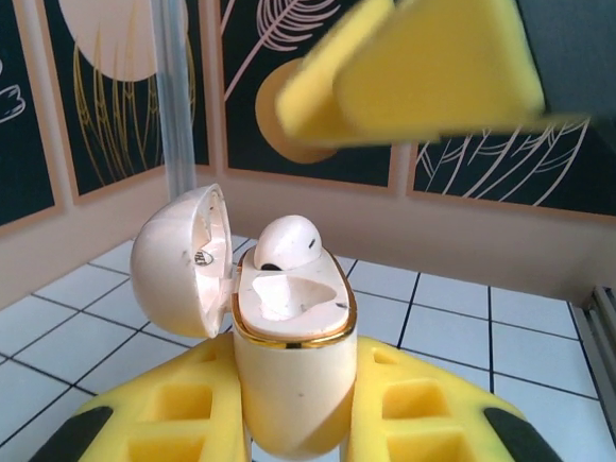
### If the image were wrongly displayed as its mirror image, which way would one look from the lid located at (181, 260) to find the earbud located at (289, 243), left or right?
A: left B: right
A: left

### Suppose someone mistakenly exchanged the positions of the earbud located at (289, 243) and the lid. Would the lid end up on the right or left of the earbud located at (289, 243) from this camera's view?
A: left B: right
B: right

